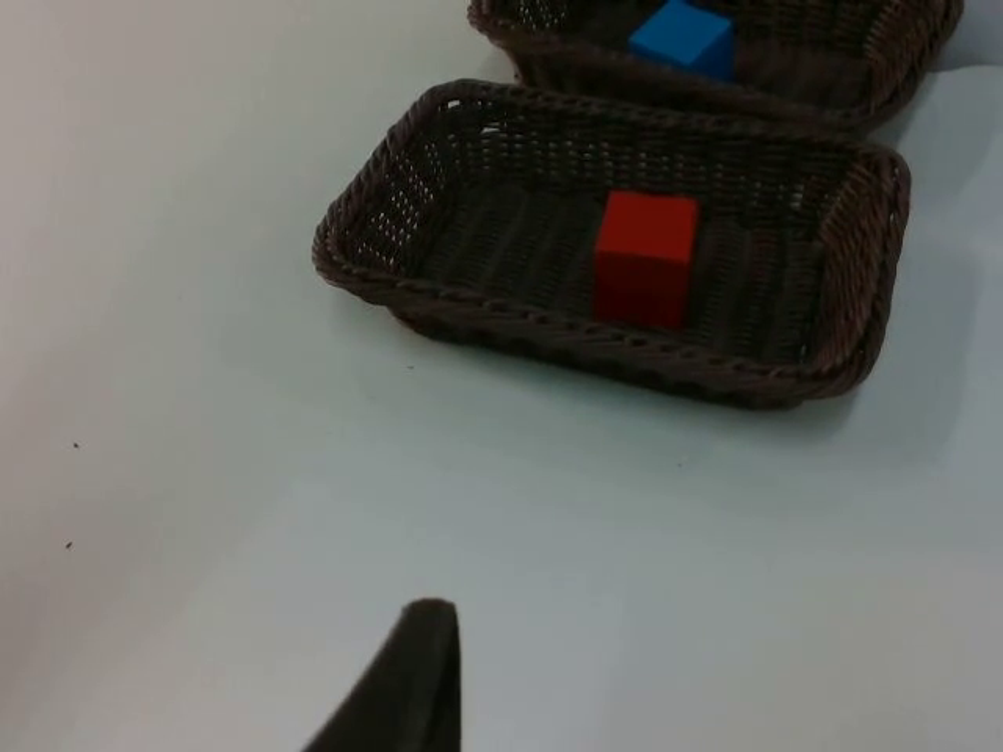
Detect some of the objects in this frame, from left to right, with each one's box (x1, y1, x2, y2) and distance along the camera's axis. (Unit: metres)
brown wicker basket: [313, 81, 911, 407], 0.589 m
brown wicker basket: [469, 0, 964, 132], 0.665 m
red cube: [594, 191, 699, 329], 0.491 m
blue cube: [630, 0, 735, 81], 0.610 m

